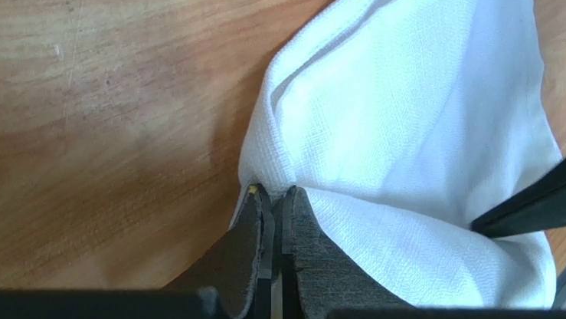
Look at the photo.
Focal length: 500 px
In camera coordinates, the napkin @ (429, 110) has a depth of 0.205m.
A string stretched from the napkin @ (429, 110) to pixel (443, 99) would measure 0.011m.
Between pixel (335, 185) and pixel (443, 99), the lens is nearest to pixel (335, 185).
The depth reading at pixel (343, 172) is 0.178m.
